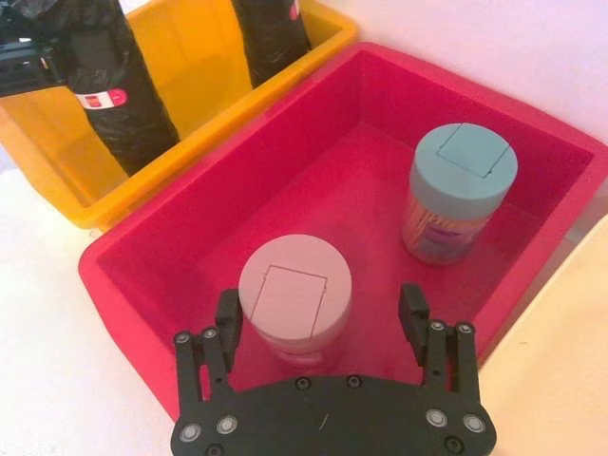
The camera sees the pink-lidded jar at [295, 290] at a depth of 6 in.
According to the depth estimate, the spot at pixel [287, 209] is 11 in from the camera.
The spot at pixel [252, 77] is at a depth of 11 in.
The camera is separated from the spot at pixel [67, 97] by 12 in.
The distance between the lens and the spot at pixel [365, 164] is 11 in.
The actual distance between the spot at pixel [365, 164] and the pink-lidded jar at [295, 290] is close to 6 in.
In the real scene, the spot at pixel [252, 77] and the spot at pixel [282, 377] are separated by 9 in, point to point.
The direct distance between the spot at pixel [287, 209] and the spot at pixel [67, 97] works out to 9 in.
